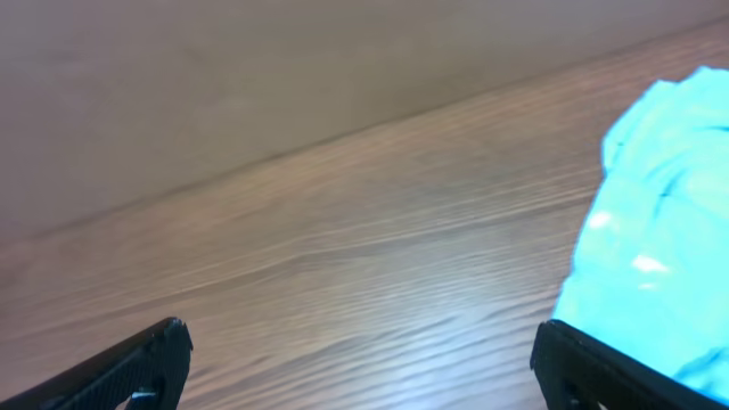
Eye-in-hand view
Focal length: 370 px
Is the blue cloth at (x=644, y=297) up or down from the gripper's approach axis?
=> Down
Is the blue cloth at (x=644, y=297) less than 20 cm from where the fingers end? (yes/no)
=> No
